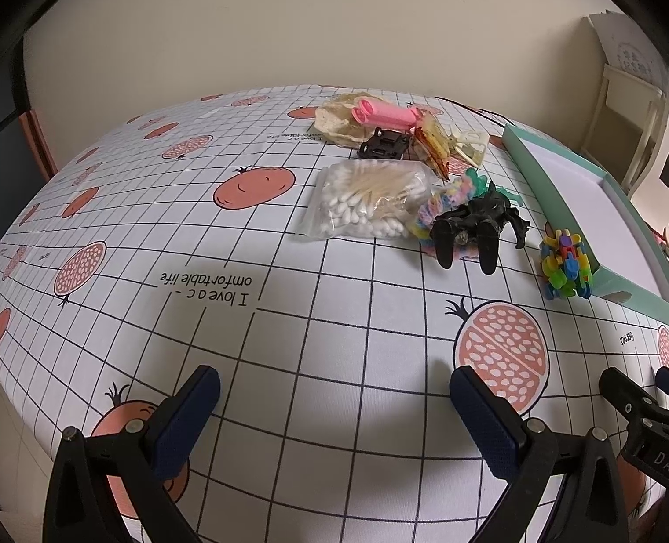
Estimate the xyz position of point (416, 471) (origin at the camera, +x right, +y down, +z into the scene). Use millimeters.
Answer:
(34, 80, 84)

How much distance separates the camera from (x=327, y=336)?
0.13 m

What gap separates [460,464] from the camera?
83 millimetres

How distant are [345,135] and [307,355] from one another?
0.22m

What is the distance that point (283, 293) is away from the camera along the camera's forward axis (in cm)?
14.2

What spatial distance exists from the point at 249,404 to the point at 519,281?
17.3 centimetres

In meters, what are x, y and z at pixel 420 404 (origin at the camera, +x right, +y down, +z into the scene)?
(0.038, 0.058, 0.103)

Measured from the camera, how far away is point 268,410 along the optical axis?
102 millimetres

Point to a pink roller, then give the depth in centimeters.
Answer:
(385, 114), 22.1 centimeters

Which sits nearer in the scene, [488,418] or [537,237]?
[488,418]

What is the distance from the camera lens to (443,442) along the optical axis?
0.299 ft

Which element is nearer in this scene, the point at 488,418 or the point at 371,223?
the point at 488,418

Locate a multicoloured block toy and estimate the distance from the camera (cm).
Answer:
[563, 265], 12.4 cm

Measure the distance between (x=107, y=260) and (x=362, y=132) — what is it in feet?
0.87

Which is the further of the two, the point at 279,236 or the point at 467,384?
the point at 279,236

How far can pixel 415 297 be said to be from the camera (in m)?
0.14

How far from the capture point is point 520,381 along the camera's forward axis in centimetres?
10.6

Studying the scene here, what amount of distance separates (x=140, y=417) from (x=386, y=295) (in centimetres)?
14.5

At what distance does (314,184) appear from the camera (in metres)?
0.21
